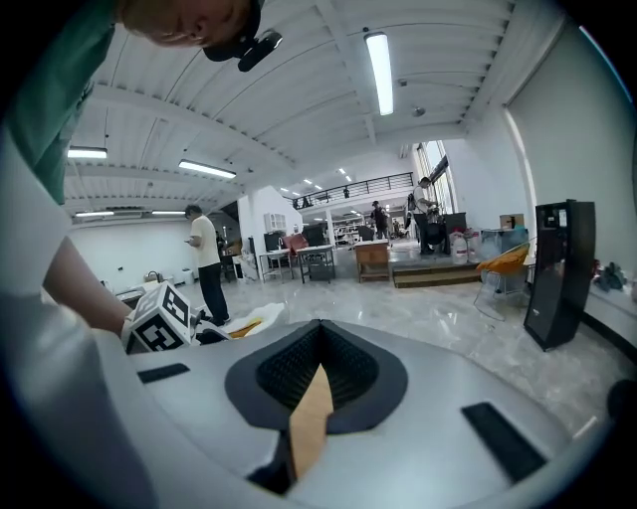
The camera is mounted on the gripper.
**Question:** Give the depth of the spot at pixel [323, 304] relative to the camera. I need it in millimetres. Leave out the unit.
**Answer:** 2224

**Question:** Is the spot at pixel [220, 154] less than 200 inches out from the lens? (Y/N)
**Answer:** Y.

